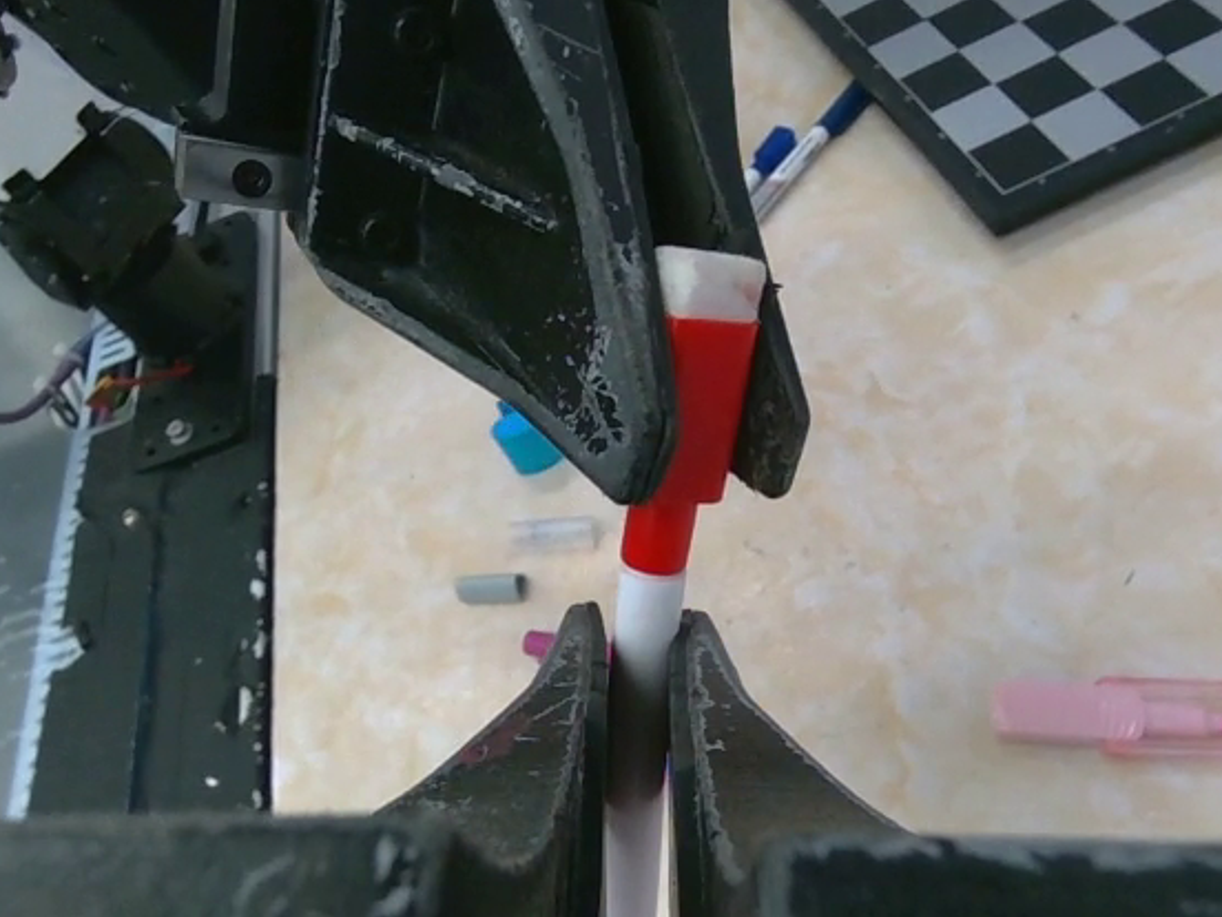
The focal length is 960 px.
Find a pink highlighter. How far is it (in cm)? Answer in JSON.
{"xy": [1143, 716], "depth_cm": 32.5}
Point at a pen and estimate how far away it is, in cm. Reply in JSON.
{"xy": [855, 98], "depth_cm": 52.5}
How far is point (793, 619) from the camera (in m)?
0.387
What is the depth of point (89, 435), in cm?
55.4
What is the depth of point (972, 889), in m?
0.033
